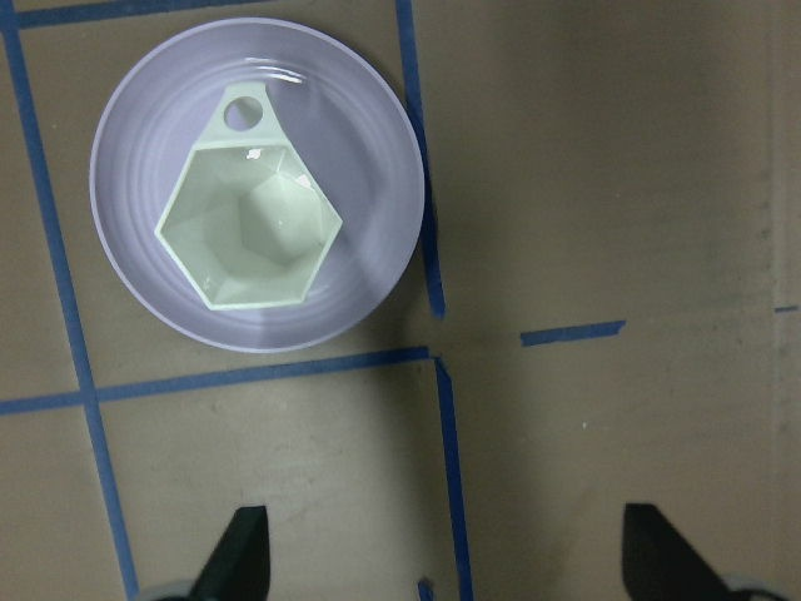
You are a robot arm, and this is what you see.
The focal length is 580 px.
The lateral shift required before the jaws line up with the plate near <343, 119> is 5.2 centimetres left.
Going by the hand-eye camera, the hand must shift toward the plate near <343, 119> up.
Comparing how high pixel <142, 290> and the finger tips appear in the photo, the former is higher.
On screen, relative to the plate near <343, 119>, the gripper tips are lower.
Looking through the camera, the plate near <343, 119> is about 36.4 centimetres away.
